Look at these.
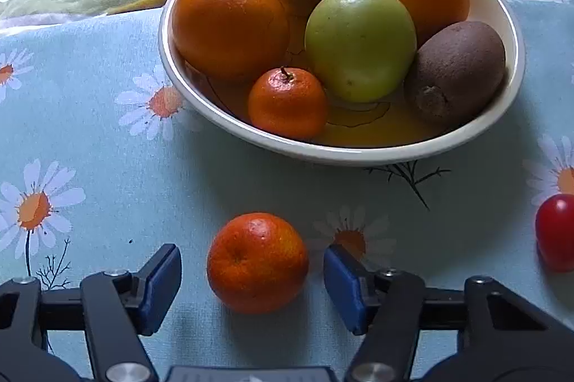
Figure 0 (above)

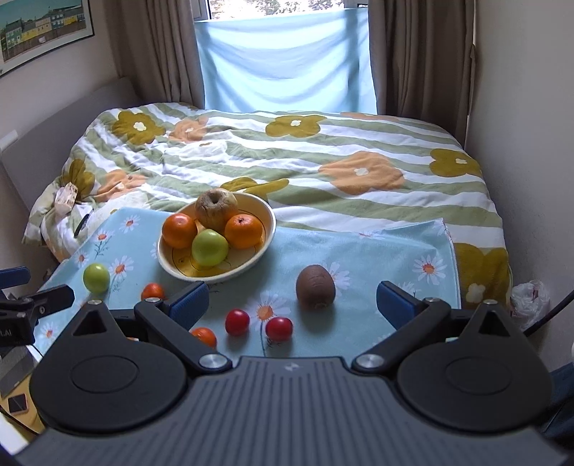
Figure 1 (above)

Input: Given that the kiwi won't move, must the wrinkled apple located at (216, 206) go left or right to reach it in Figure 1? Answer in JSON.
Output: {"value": "right"}
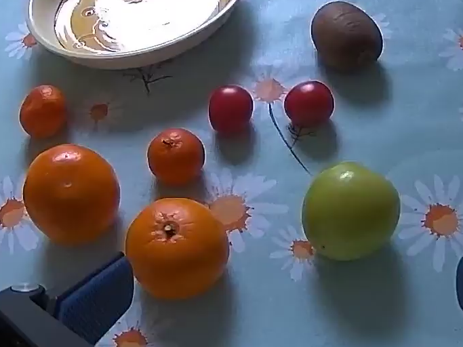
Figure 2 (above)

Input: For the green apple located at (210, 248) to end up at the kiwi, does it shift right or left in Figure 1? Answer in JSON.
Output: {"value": "right"}
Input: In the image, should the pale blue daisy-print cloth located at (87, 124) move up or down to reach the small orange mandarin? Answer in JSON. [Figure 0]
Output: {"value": "down"}
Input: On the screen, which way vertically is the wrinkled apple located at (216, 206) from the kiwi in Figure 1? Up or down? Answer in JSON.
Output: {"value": "up"}
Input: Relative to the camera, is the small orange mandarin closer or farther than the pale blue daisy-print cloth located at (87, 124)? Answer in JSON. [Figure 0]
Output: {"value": "closer"}
